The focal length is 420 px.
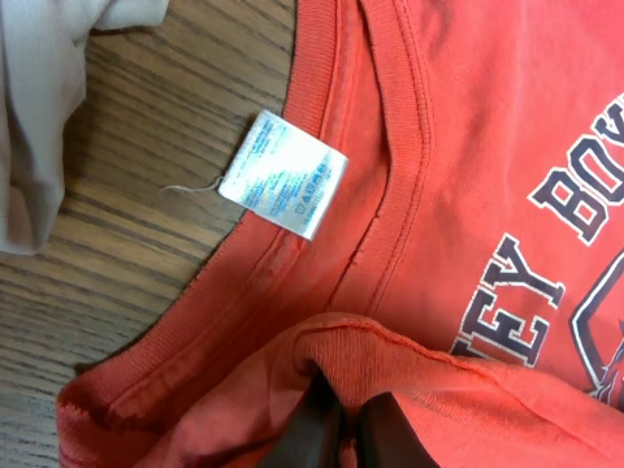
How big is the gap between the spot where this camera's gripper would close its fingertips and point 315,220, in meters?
0.070

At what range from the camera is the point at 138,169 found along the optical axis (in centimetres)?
14.2

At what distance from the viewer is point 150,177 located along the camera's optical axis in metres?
0.143

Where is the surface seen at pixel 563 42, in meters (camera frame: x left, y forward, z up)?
(-0.108, 0.172, 0.083)

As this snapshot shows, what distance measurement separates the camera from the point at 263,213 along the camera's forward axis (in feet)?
0.490

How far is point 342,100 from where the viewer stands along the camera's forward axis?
15.3cm

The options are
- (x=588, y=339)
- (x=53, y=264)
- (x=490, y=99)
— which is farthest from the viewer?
(x=588, y=339)

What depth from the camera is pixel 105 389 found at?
5.65 inches

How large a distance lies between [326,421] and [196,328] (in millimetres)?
91

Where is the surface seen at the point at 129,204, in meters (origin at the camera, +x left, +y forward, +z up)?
(0.059, 0.143, 0.009)

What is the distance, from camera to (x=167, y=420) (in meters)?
0.148

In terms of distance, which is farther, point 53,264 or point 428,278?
point 428,278

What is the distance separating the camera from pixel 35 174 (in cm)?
11.7

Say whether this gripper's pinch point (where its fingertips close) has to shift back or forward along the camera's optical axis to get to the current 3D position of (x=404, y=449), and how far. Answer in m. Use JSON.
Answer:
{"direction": "back", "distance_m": 0.037}

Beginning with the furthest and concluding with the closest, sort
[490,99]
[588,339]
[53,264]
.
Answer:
[588,339] > [490,99] > [53,264]

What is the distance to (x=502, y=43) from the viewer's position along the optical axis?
0.164 m

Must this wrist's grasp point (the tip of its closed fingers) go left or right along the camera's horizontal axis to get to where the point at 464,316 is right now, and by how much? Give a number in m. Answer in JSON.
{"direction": "right", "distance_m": 0.057}

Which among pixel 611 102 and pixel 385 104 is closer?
pixel 385 104

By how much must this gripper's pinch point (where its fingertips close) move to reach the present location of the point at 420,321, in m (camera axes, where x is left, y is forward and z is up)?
(-0.037, 0.075, -0.002)

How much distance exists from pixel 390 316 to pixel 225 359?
64mm

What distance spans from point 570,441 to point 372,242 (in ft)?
0.423

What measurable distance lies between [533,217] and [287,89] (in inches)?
4.62

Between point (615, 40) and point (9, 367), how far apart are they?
26.8cm

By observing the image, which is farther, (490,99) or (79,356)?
(490,99)

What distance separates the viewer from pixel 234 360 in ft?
0.497

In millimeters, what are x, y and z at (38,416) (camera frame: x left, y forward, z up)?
(88, 144, -59)

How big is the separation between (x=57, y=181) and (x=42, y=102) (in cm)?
2.3
